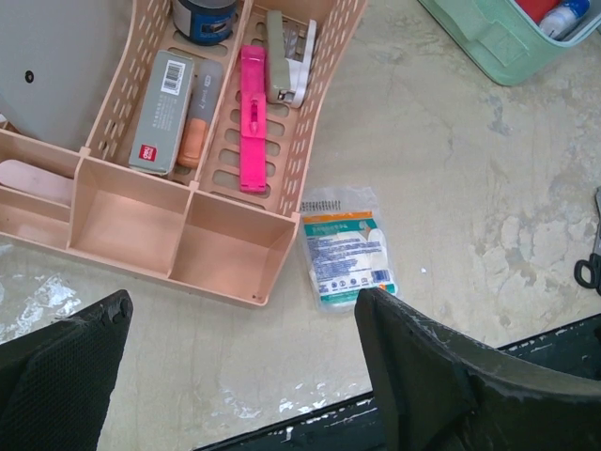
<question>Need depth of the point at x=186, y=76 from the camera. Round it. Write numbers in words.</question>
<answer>thirty-four centimetres</answer>
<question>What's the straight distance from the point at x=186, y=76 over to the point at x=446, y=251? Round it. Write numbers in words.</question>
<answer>thirty-two centimetres</answer>
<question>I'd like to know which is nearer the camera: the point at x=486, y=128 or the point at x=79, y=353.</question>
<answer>the point at x=79, y=353</answer>
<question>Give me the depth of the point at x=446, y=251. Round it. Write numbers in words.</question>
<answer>forty-five centimetres</answer>
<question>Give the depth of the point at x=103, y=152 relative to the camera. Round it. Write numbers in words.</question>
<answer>thirty-one centimetres</answer>
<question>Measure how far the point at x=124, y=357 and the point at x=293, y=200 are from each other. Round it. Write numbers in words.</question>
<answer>nineteen centimetres</answer>
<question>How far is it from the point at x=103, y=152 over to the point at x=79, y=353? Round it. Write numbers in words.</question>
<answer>twenty-five centimetres</answer>
